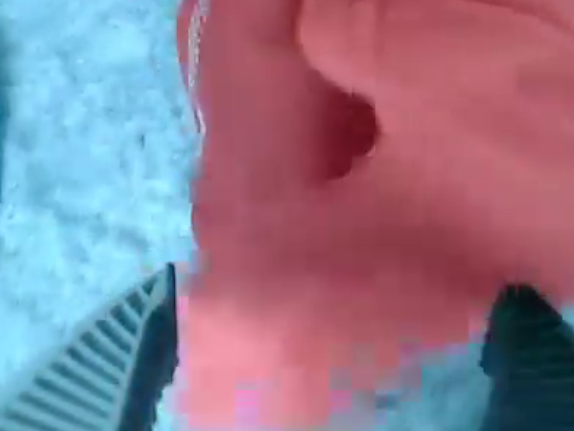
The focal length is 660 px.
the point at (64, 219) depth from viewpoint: 199 mm
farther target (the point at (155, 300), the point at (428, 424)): The point at (428, 424)
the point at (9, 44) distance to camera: 177 mm
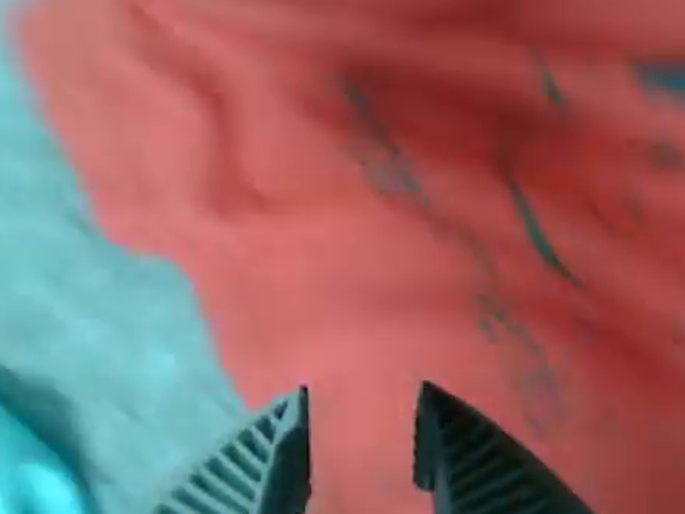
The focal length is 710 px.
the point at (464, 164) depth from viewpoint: 190 mm
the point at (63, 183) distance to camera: 202 mm
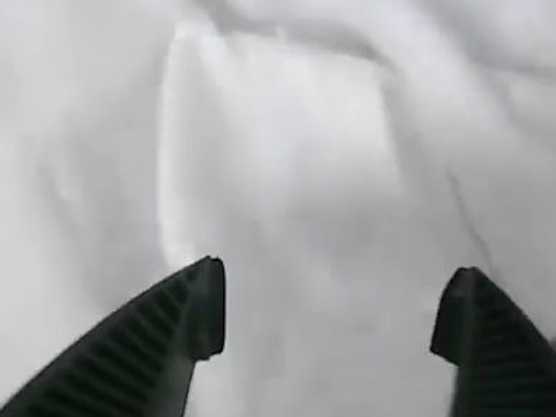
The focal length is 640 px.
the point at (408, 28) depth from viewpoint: 147 mm
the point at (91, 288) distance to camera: 167 mm
